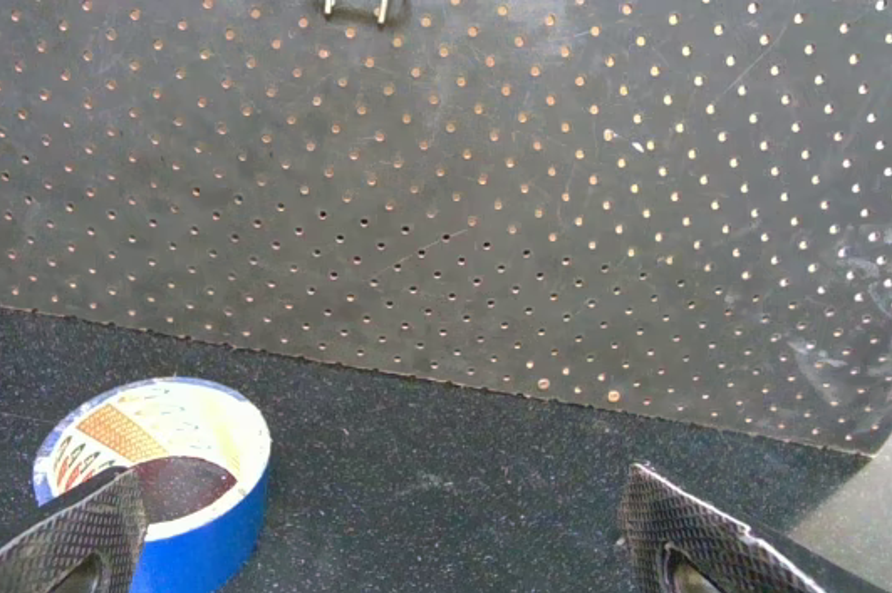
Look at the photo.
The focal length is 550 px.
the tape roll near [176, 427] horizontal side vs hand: left
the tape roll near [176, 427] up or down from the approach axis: down
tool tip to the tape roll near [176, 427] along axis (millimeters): 125
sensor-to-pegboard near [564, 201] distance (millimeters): 328
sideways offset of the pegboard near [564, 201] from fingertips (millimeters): right 102
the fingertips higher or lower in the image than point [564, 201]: lower
